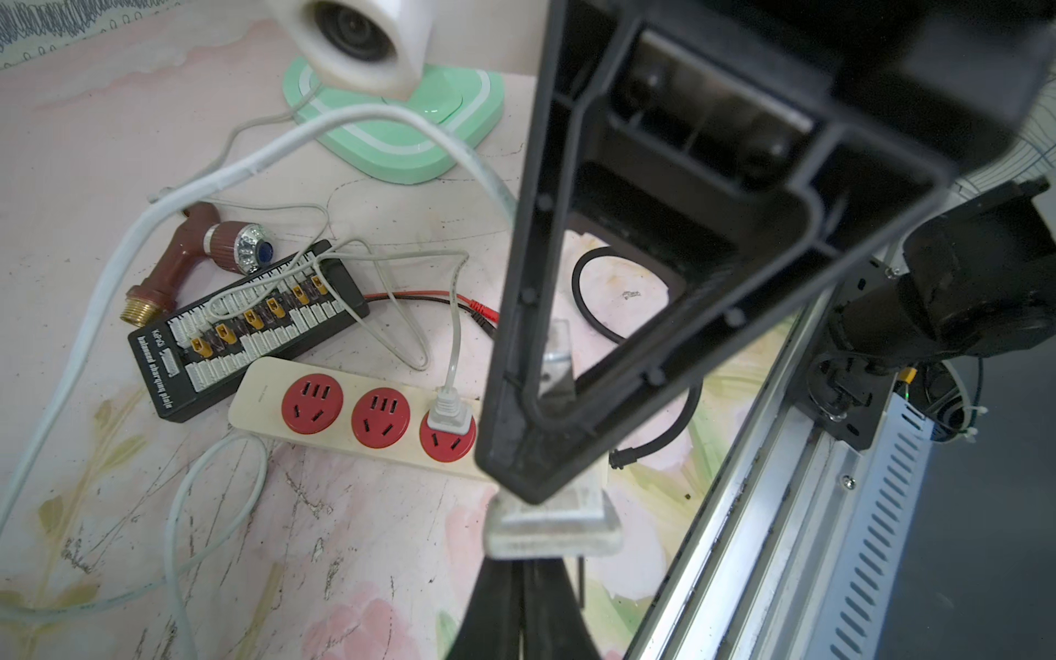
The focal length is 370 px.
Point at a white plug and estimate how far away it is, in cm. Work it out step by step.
Location: (449, 411)
Edges: (446, 431), (456, 389)
Apparent size = √((456 − 446)² + (431 − 389)²) = 43 px
Real size ≈ 2.7 cm
Depth = focal length × real size ÷ apparent size = 370 × 2.7 ÷ 43 = 23.2 cm
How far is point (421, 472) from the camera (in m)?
0.26
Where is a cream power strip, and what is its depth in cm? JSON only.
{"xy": [302, 404], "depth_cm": 24.1}
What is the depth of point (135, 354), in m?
0.25
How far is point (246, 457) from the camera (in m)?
0.25
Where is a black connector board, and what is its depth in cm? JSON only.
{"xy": [192, 353], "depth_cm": 26.0}
